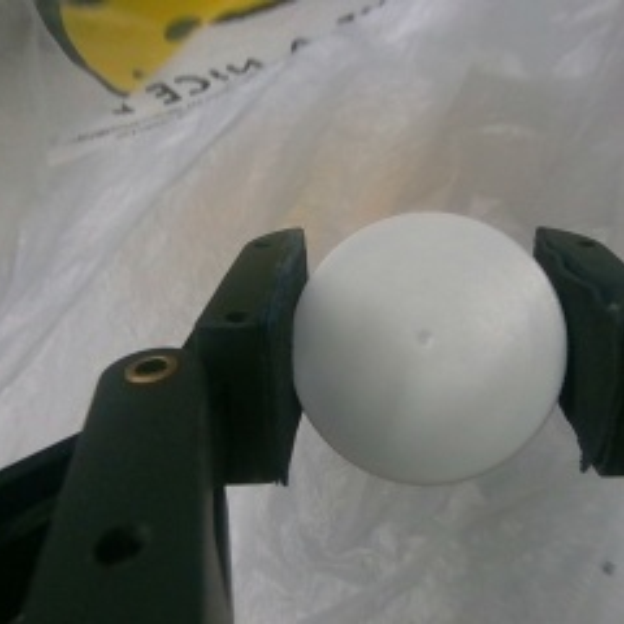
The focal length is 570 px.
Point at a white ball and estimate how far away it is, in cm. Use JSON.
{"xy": [430, 328], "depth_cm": 8.3}
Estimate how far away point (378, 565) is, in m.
0.160
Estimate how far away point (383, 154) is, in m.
0.239
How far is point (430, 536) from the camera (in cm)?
16.0
